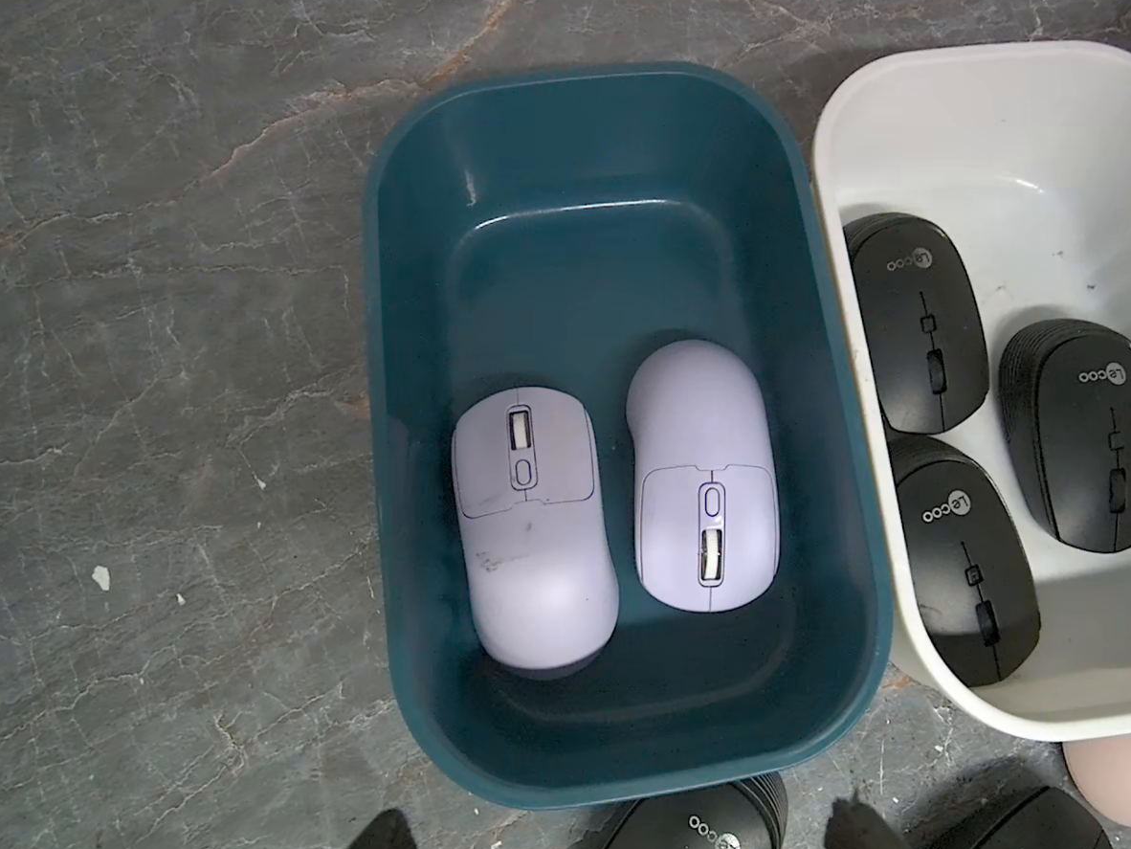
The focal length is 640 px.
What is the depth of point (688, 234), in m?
0.303
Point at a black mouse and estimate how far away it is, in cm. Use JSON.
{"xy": [1076, 390], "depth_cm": 26.8}
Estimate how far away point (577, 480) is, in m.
0.250
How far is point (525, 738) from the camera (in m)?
0.244
